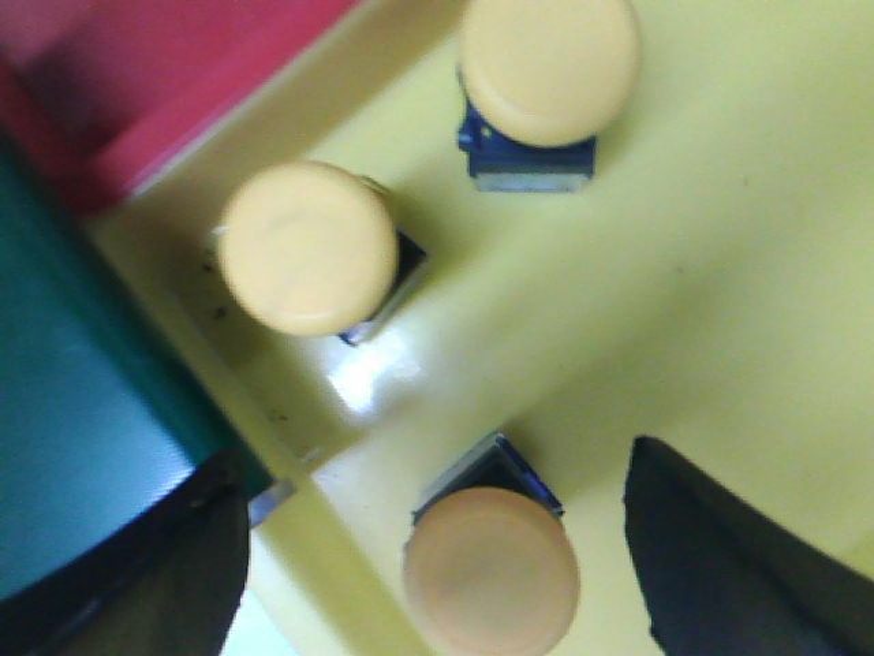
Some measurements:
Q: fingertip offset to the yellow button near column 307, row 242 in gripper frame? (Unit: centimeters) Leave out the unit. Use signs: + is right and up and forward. (-3.0, 3.4, 4.2)
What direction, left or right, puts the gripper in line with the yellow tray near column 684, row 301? right
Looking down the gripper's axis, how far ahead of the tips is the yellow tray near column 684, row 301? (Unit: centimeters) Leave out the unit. 10.5
